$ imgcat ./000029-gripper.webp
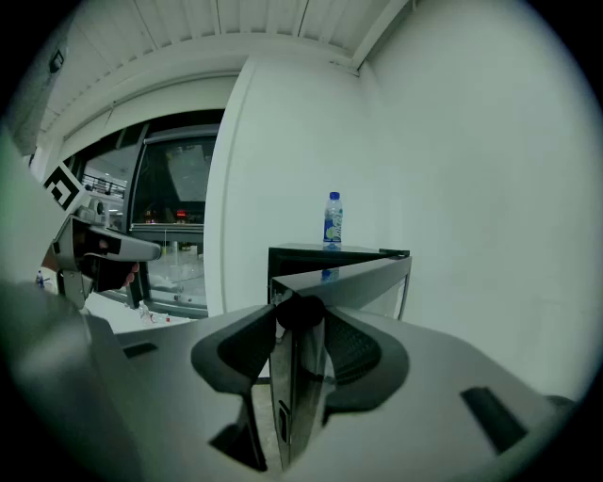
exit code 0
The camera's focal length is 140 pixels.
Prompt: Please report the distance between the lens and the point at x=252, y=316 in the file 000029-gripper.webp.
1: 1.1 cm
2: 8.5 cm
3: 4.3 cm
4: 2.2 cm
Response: 2

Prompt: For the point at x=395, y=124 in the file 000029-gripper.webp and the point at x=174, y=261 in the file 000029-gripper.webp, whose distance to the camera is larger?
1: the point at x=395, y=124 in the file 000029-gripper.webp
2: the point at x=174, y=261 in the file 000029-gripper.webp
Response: 2

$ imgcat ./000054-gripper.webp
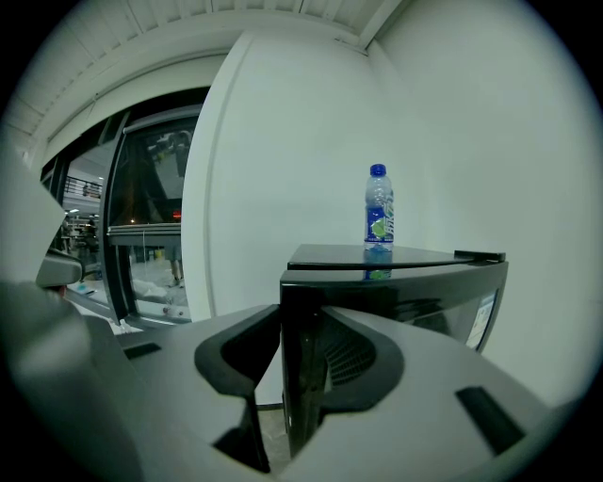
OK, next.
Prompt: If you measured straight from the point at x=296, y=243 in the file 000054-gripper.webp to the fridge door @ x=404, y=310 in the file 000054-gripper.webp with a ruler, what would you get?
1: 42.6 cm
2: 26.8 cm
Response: 1

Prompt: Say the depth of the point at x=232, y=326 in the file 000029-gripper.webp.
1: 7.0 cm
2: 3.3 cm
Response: 1

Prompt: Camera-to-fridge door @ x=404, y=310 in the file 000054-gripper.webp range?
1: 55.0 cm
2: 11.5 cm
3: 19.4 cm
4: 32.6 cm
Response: 2

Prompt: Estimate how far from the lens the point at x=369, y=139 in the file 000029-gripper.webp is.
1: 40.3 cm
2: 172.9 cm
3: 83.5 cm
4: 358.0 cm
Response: 3

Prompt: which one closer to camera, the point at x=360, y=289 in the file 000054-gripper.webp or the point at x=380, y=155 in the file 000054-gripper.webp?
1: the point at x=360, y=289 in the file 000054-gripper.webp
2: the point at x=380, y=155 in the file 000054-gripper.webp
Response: 1

